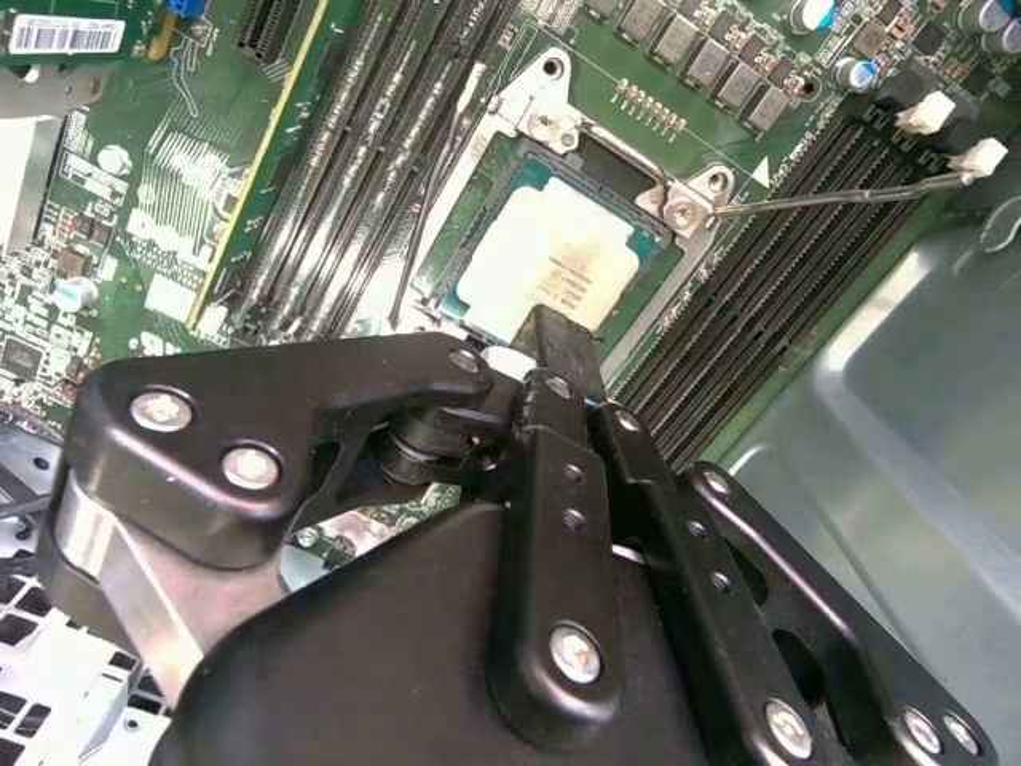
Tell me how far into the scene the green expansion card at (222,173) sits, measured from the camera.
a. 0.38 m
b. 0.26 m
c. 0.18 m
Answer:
c
